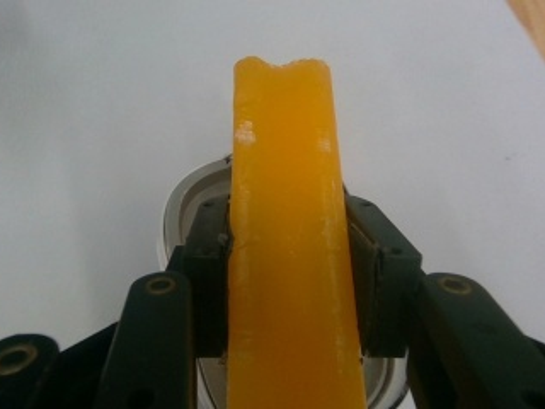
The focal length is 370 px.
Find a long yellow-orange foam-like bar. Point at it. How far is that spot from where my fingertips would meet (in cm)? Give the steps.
Where the fingertips would meet: pixel (282, 225), depth ~ 11.2 cm
Long yellow-orange foam-like bar: pixel (295, 368), depth ~ 7.6 cm
Ahead = object depth - fingertip depth = 7.6 - 11.2 = -3.6 cm
Right of the fingertips ~ 0.0 cm
Down from the fingertips ~ 2.7 cm
Total distance = sqrt(ahead**2 + right**2 + down**2) = sqrt((-3.6)**2 + 0.0**2 + 2.7**2) = 4.5 cm
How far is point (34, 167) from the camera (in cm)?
22.9
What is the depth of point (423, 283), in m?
0.072
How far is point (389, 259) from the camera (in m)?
0.073
